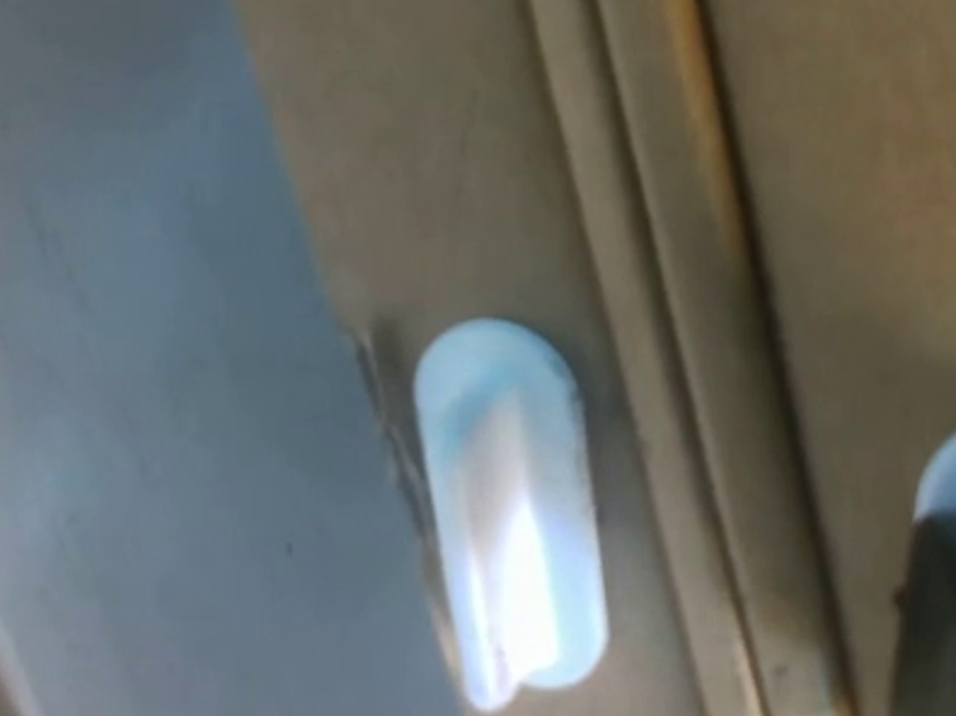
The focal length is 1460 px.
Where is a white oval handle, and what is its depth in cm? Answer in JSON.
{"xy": [509, 511], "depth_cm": 12.6}
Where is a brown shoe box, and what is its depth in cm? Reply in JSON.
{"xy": [381, 44], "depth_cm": 11.8}
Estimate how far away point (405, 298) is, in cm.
12.7
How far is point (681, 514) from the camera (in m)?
0.126
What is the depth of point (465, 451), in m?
0.124
